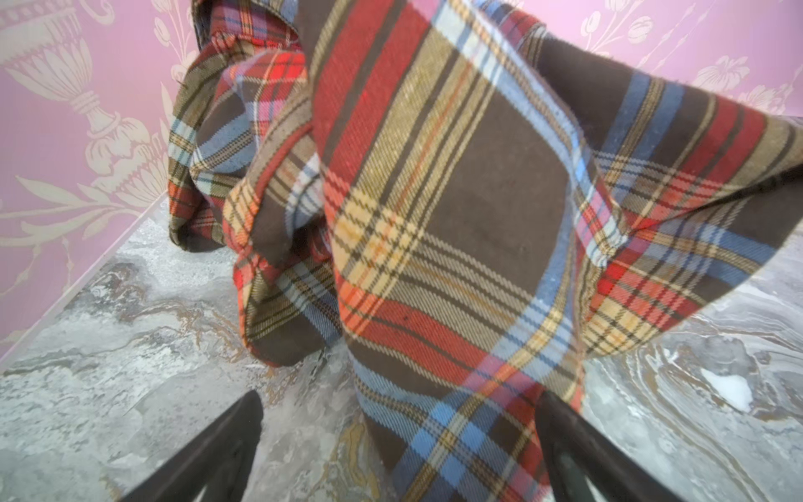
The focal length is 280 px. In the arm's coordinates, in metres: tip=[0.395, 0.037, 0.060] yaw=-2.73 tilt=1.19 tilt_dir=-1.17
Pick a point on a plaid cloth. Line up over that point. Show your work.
Plaid cloth: at (478, 201)
Where the gripper would land: (395, 418)
Error right in the picture ≈ 0.024 m
Error up in the picture ≈ 0.040 m
Picture right, in the arm's axes = (cos(yaw), sin(yaw)) = (cos(-2.73), sin(-2.73)) = (-0.916, -0.400)
Picture up, in the arm's axes = (-sin(yaw), cos(yaw)) = (0.400, -0.916)
Move = error right * picture right + error up * picture up = 0.024 * (-0.916, -0.400) + 0.040 * (0.400, -0.916) = (-0.006, -0.046) m
Goal = tip + move = (0.395, 0.037) + (-0.006, -0.046) = (0.389, -0.009) m
Length of the move = sqrt((-0.006)^2 + (-0.046)^2) = 0.046 m
Already lined up (within 0.02 m)? 0.046 >= 0.02, so no
